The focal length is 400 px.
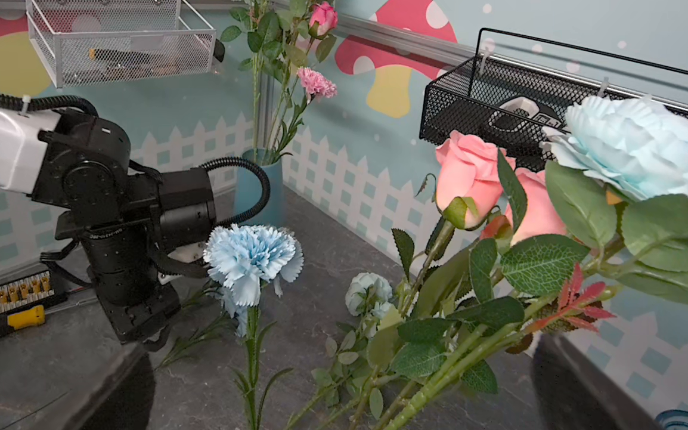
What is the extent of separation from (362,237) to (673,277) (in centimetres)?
80.3

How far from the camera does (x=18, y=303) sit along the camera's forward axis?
622 millimetres

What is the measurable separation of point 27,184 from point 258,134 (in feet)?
2.50

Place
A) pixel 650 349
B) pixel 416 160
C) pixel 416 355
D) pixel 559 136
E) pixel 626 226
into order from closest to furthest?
pixel 626 226, pixel 559 136, pixel 416 355, pixel 650 349, pixel 416 160

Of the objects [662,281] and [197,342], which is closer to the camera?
[662,281]

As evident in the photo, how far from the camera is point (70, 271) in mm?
700

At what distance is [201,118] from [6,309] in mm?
496

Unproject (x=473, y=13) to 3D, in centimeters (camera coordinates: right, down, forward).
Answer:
(21.8, -31.9, 64.1)

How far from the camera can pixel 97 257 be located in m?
0.39

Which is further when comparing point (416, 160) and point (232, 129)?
point (232, 129)

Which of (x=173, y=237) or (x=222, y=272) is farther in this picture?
(x=173, y=237)

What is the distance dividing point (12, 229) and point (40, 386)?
32.4 cm

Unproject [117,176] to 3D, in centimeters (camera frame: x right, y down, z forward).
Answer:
(-19.8, -3.2, 34.3)

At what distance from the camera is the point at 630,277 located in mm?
186

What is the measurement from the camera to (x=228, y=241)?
28.9 cm

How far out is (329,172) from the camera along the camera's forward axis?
3.225 ft

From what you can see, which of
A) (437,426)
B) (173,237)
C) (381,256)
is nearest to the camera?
(173,237)

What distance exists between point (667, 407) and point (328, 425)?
0.52 m

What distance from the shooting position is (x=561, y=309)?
0.21m

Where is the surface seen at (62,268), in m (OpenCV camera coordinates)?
(-0.484, 0.082, 0.699)

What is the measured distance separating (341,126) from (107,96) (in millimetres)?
483

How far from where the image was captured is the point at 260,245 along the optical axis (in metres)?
0.29

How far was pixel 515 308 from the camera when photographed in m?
0.21
